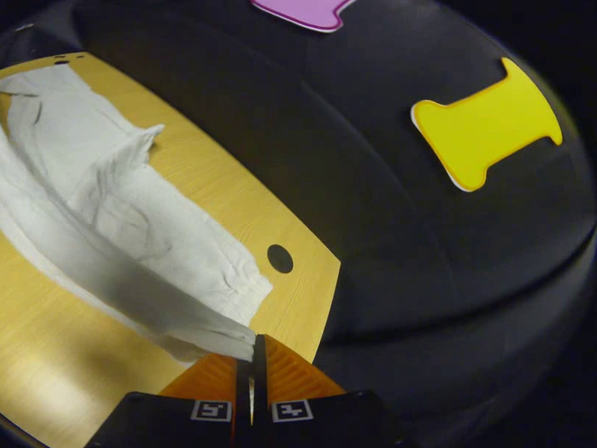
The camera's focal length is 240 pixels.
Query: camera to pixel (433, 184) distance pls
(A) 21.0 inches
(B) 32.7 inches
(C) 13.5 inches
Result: C
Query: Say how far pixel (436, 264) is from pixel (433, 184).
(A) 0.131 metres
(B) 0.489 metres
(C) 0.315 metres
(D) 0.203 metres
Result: D
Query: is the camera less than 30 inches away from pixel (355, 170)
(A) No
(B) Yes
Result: B
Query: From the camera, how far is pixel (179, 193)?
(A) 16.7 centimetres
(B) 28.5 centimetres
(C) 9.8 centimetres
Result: B
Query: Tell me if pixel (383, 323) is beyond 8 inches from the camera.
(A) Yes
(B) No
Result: A
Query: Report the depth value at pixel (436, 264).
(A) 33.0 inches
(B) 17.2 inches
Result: B
